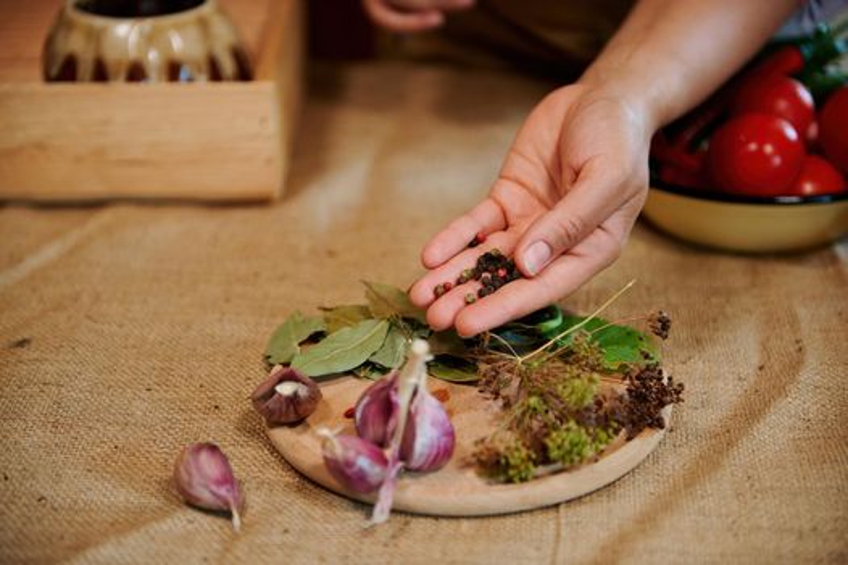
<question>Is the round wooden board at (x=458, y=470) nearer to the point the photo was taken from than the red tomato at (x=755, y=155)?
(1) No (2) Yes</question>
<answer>2</answer>
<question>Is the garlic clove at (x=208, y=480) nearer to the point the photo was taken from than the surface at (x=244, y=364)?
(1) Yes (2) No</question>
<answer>1</answer>
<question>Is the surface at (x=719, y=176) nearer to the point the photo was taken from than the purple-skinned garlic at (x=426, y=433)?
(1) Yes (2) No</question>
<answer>2</answer>
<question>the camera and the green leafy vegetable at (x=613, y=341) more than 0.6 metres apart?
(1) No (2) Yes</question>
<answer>2</answer>
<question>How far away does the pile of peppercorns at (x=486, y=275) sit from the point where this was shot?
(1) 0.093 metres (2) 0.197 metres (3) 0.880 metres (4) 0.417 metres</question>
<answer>3</answer>
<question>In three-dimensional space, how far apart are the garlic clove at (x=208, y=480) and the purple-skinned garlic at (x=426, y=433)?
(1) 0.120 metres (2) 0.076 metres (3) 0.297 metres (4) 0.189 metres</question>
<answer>1</answer>
